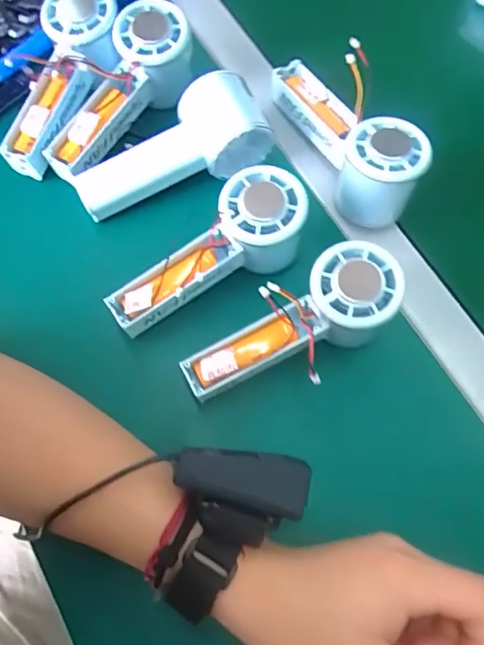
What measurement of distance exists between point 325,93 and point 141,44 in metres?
0.14

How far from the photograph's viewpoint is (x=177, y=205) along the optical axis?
404 millimetres

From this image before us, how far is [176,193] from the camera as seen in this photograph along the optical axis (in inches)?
15.92

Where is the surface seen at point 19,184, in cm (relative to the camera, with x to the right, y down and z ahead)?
(-18.0, -11.1, 40.9)

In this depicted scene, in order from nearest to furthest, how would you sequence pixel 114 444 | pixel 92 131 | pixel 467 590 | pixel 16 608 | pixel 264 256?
1. pixel 467 590
2. pixel 114 444
3. pixel 264 256
4. pixel 92 131
5. pixel 16 608

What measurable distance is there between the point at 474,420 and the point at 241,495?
0.593ft

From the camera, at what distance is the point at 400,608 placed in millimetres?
234

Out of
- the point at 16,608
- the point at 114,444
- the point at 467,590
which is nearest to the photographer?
the point at 467,590

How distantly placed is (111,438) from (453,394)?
0.23m

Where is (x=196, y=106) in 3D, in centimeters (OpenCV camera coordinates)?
(-3.4, -15.9, 37.8)

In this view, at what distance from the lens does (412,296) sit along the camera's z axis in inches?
15.58

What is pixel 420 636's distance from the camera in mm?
259

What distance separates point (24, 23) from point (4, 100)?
0.243 feet

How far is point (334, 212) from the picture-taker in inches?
16.18

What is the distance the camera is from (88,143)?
0.39 meters

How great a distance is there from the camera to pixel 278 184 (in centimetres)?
34.0

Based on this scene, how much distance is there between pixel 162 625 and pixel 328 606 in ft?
0.35

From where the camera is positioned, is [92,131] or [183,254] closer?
[183,254]

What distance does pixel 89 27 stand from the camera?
39.3 cm

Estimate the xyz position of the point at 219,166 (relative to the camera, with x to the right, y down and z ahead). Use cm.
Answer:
(-1.7, -12.1, 39.7)

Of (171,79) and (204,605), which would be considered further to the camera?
(171,79)

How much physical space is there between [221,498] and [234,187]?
0.20 meters

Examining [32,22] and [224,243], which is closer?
[224,243]
